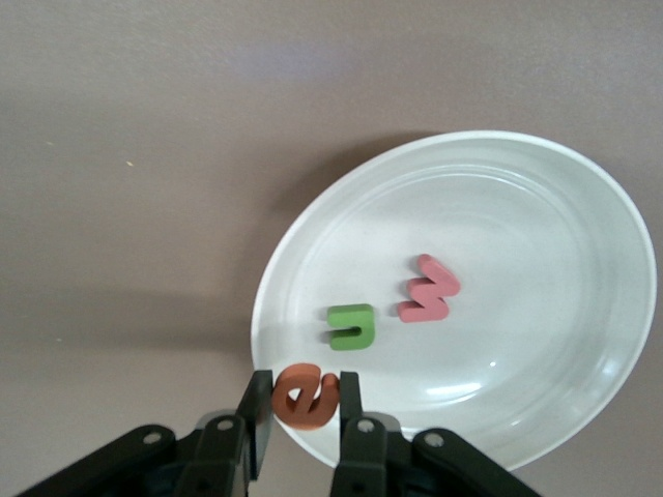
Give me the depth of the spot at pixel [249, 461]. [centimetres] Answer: 12.3
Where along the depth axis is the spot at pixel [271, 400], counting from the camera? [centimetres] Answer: 15.0
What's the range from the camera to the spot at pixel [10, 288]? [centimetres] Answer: 19.6
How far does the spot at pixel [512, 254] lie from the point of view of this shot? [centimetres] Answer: 20.3
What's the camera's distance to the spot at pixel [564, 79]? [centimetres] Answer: 18.0
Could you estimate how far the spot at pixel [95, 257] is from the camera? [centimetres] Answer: 19.4
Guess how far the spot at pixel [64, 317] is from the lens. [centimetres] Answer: 20.3
